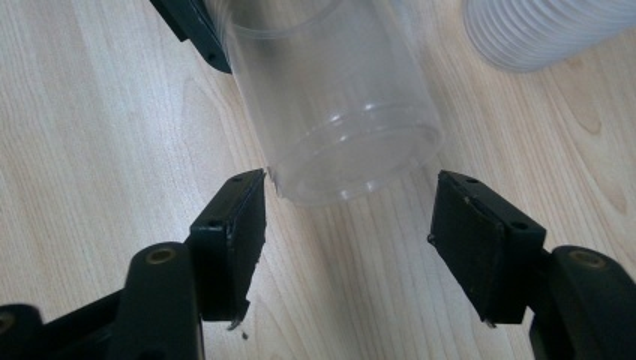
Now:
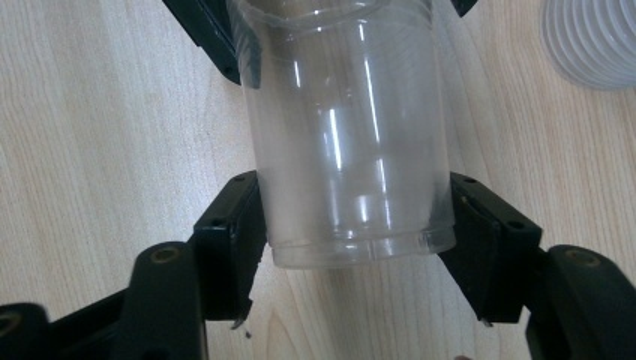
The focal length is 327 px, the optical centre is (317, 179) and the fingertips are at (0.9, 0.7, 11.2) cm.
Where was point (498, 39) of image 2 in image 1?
[429, 38]
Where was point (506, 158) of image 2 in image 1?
[450, 138]
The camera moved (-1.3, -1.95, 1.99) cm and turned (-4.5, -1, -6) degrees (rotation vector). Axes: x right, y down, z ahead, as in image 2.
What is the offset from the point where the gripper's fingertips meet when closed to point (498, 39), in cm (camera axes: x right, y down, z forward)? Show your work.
Same point in image 1: (429, 38)
Lens distortion: small
Without the rotation = (429, 38) rotated by (4.5, 1, 6) degrees = (456, 19)
Shift in x = 456 - 498 = -42 px
Pixels from centre = 456 - 317 = 139 px
Depth = (focal length * move right - pixels from centre * move ahead) / shift = (327 * (-1.3) - 139 * 1.99) / (-42) = (-425.1 - 276.61) / (-42) = -701.71 / (-42) = 16.7 cm
Right of the camera ≈ 9.4 cm
Down from the camera ≈ -7.2 cm
Offset = (right, down, depth) - fingertips = (9.4, -7.2, 16.7) - (0.9, 0.7, 11.2) = (8.5, -7.9, 5.5) cm
Between the fingers? no
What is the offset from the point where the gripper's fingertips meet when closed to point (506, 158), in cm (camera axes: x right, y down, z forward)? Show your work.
Same point in image 1: (450, 138)
Lens distortion: small
Without the rotation = (450, 138) rotated by (4.5, 1, 6) degrees = (463, 126)
Shift in x = 463 - 506 = -43 px
Pixels from centre = 463 - 317 = 146 px
Depth = (focal length * move right - pixels from centre * move ahead) / shift = (327 * (-1.3) - 146 * 1.99) / (-43) = (-425.1 - 290.54) / (-43) = -715.64 / (-43) = 16.6 cm
Right of the camera = (x - centre x) * depth / focal length = (506 - 317) * 16.6 / 327 = 9.6 cm
Down from the camera = (y - centre y) * depth / focal length = (158 - 179) * 16.6 / 327 = -1.1 cm
Offset = (right, down, depth) - fingertips = (9.6, -1.1, 16.6) - (0.9, 0.7, 11.2) = (8.7, -1.8, 5.4) cm
Between the fingers? no
